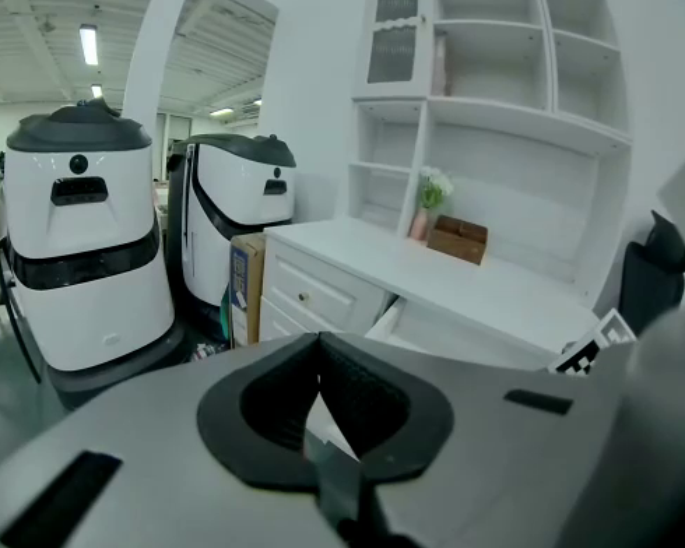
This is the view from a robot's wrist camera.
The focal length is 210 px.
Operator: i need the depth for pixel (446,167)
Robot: 77.8 cm
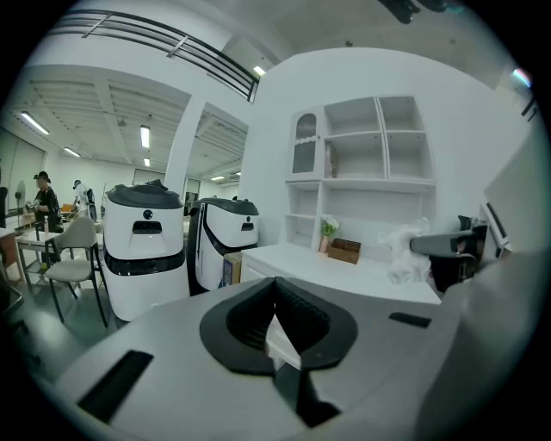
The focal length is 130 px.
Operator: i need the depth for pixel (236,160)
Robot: 392.1 cm
